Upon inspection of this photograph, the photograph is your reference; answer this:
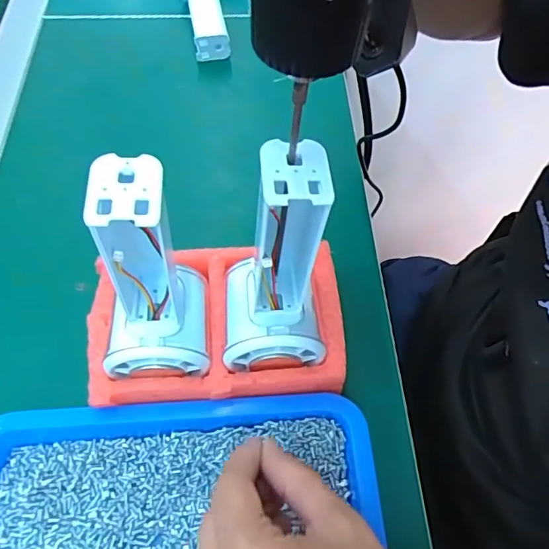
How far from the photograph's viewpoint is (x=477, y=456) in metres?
0.336

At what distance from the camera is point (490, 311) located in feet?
1.189

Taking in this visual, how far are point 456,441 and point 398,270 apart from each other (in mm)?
199

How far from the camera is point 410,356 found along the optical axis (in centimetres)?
41.8

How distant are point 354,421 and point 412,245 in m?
0.533

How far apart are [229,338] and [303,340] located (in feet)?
0.141

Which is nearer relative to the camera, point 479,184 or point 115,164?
point 115,164

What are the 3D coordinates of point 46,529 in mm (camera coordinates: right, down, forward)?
(-121, 135, 254)

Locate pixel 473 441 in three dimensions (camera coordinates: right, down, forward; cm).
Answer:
(14.2, 11.9, 34.3)

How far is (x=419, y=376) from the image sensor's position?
399 millimetres

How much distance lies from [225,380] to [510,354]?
0.190 m

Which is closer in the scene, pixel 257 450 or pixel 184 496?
pixel 257 450

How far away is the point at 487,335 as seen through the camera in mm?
347

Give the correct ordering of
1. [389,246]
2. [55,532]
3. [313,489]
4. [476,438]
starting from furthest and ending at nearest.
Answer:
1. [389,246]
2. [476,438]
3. [55,532]
4. [313,489]

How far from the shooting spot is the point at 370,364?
291 millimetres

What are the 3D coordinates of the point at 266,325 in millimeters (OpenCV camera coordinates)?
(-4, 27, 250)

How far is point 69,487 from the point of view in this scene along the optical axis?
0.871 ft

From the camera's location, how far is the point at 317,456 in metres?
0.270

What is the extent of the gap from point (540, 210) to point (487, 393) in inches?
5.20

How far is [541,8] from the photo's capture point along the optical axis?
247mm

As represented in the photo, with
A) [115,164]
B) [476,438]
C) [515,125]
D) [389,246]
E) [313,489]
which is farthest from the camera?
[389,246]

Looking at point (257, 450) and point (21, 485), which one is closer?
point (257, 450)

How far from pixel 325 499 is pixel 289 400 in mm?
85
